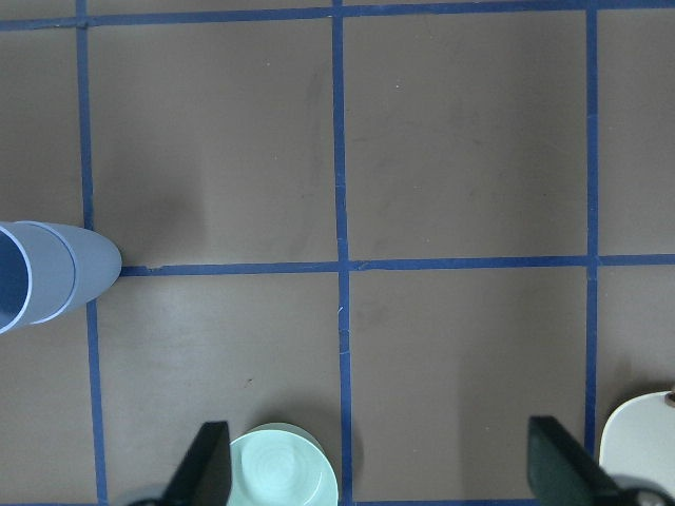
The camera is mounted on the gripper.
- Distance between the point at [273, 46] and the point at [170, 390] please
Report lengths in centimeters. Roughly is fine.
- The point at [170, 390] lies at a distance from the point at [273, 46] of about 34 cm.
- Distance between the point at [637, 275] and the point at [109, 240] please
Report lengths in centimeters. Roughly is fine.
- The point at [109, 240] lies at a distance from the point at [637, 275] of about 50 cm.
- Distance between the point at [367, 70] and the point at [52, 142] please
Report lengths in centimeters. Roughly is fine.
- The point at [52, 142] lies at a distance from the point at [367, 70] of about 30 cm.
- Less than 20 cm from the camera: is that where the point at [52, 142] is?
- No
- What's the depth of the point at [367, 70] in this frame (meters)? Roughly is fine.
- The estimated depth of the point at [367, 70] from the camera is 0.45 m.
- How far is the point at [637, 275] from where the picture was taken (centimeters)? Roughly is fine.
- The range from the camera to the point at [637, 275] is 46 cm.
